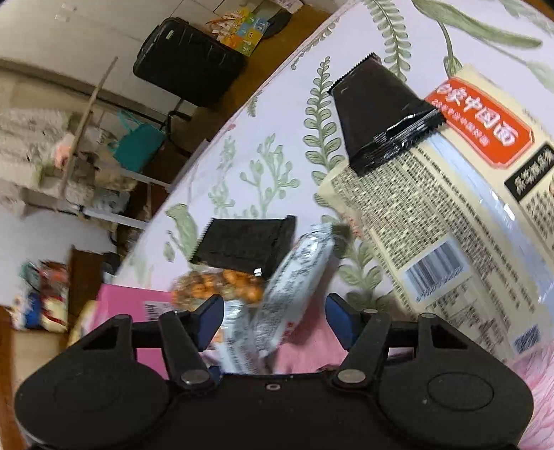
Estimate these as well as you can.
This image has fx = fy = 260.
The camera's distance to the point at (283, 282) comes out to 0.166 meters.
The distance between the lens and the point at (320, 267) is 0.164 meters.
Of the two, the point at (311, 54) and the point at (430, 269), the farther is the point at (311, 54).
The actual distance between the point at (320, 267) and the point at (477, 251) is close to 0.096 meters.
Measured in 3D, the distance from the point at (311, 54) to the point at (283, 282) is 0.262 meters.
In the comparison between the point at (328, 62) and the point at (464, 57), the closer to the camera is the point at (464, 57).
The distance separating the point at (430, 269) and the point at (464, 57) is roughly 0.176 meters.
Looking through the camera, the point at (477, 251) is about 0.091 meters away.
